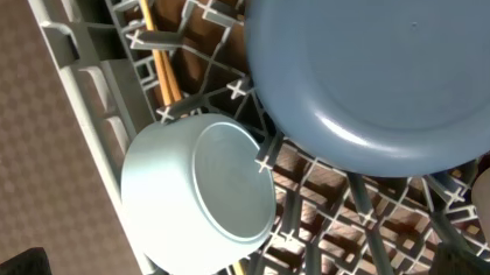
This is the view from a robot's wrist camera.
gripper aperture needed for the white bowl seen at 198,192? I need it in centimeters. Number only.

10.4

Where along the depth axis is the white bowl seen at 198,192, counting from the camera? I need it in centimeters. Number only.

22.5

